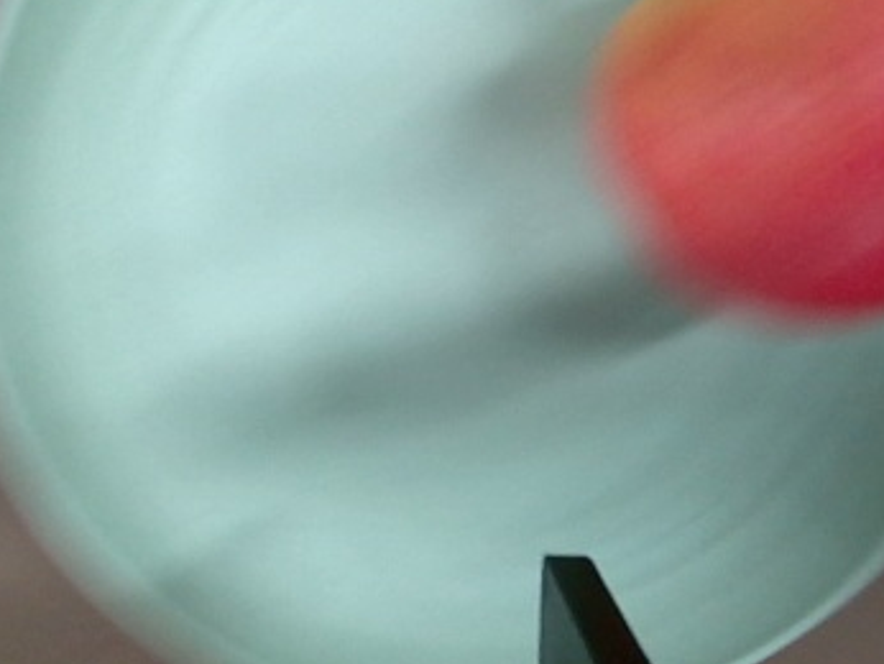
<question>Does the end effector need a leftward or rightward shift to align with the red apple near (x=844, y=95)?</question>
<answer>Right</answer>
